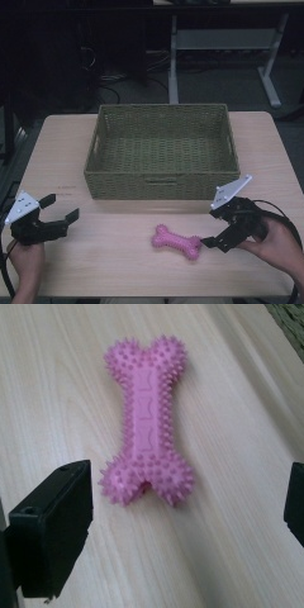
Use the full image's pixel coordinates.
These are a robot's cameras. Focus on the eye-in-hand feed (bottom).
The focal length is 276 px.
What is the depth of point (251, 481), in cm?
18.4
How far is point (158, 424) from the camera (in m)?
0.171
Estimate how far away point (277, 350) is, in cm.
21.1
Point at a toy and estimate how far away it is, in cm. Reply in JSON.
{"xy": [147, 445], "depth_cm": 16.7}
